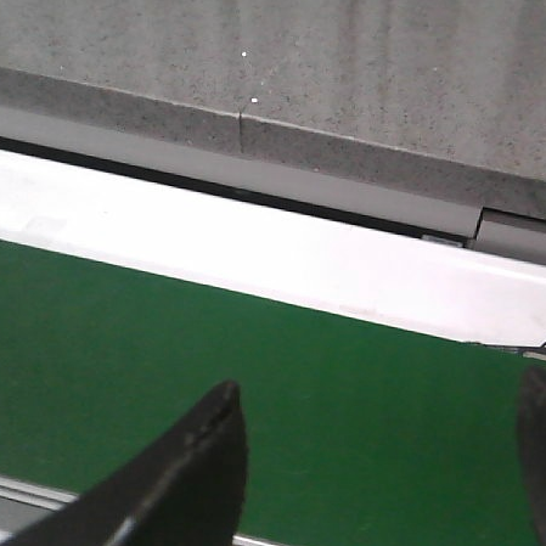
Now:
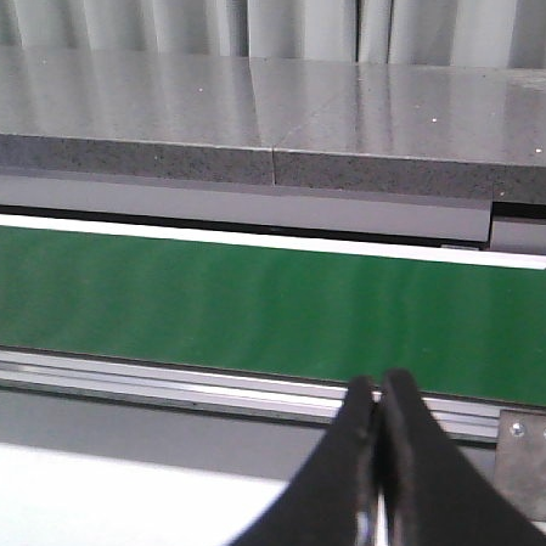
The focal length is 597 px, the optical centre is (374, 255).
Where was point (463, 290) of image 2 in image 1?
[433, 384]
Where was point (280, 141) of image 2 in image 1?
[250, 101]
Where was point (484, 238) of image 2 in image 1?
[470, 235]
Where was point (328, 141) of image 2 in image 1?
[307, 104]
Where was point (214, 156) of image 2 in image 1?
[171, 112]
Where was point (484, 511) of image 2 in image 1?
on the gripper
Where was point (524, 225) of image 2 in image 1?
[516, 229]
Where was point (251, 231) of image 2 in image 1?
[213, 191]
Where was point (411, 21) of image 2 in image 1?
out of view
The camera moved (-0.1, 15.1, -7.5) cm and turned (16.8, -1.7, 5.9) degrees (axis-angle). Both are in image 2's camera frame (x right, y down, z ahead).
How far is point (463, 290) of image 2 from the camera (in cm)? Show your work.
Match in image 1: (433, 384)
Lens distortion: small
Without the rotation = (433, 384) rotated by (-16.8, 1.7, -5.9) degrees = (483, 577)
Parallax in y = 577 − 290 = 287 px
Pixels from centre = 577 − 255 = 322 px
Depth = (focal length × move down − pixels from centre × move ahead) / parallax = (597 × 15.1 − 322 × (-7.5)) / 287 = (9014.7 − (-2415)) / 287 = 11429.7 / 287 = 39.8 cm
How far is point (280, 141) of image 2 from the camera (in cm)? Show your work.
Match in image 1: (250, 101)
Lens distortion: small
Without the rotation = (250, 101) rotated by (-16.8, 1.7, -5.9) degrees = (266, 292)
Parallax in y = 292 − 141 = 151 px
Pixels from centre = 292 − 255 = 37 px
Depth = (focal length × move down − pixels from centre × move ahead) / parallax = (597 × 15.1 − 37 × (-7.5)) / 151 = (9014.7 − (-277.5)) / 151 = 9292.2 / 151 = 61.5 cm
